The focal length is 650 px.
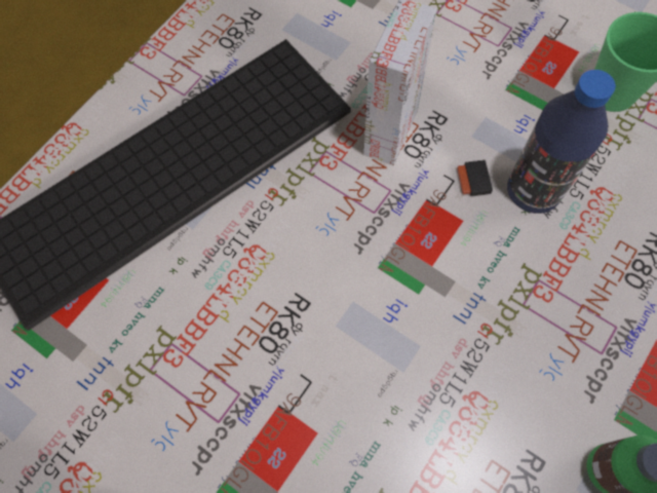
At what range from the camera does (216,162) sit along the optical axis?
28.97 inches

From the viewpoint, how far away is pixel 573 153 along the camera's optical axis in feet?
1.967

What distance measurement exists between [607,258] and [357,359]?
0.293 meters

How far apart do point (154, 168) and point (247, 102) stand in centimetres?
13.5

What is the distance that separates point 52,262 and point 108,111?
204 mm

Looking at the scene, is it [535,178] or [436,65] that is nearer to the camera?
[535,178]

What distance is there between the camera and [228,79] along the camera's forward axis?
0.782m

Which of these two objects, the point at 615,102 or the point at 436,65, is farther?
the point at 436,65

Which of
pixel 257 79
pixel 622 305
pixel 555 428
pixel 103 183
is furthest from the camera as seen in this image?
pixel 257 79

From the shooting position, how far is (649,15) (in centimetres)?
70.8

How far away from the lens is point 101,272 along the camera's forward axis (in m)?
0.692

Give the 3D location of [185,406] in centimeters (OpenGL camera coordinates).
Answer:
(-14.4, -16.1, -65.1)

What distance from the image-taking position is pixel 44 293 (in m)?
0.682

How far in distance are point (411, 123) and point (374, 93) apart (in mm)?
132

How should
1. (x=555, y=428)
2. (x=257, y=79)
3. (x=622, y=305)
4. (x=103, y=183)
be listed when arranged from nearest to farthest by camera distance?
(x=555, y=428)
(x=622, y=305)
(x=103, y=183)
(x=257, y=79)

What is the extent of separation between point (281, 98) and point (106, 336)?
1.099ft

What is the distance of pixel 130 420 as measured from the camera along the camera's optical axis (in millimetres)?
647

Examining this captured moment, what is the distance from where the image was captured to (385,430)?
25.11 inches

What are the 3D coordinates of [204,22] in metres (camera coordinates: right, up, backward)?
(-0.159, 0.289, -0.833)

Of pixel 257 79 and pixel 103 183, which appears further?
pixel 257 79

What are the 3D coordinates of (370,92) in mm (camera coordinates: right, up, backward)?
(41, 152, -639)

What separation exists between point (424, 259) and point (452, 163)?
0.124 meters

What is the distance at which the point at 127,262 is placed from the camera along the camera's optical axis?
2.317 ft
